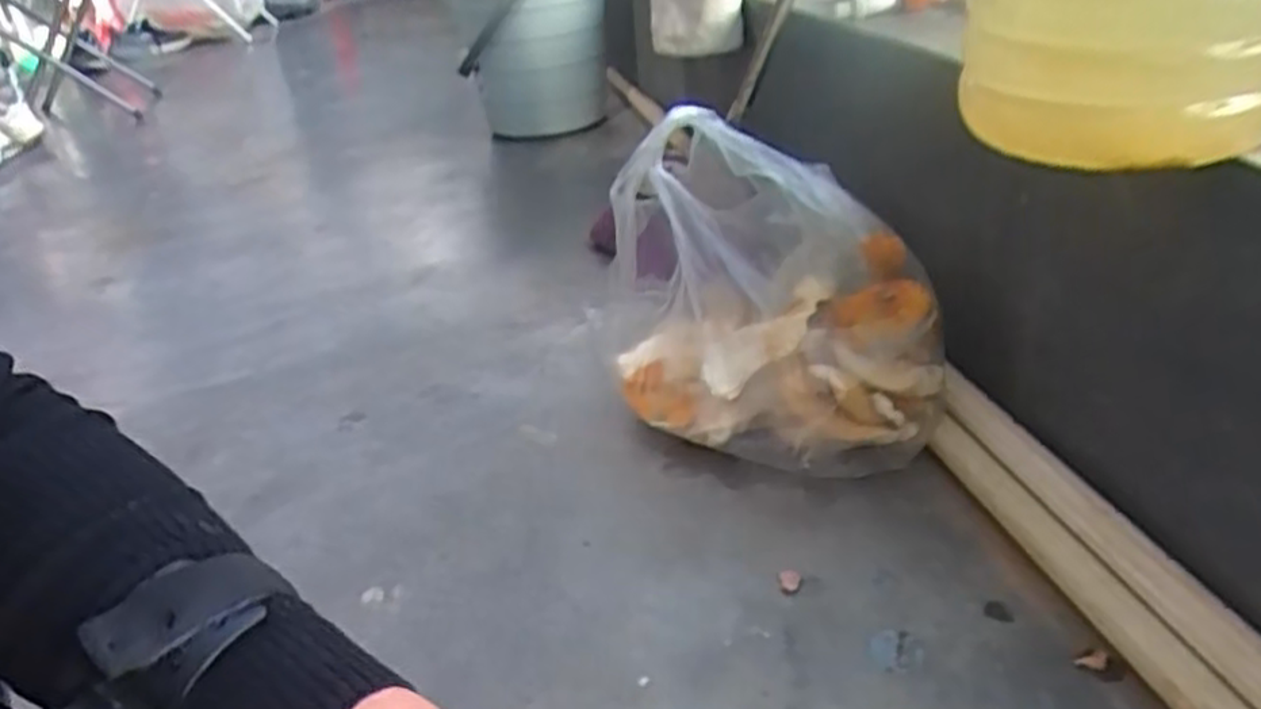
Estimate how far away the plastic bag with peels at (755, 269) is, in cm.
68.8
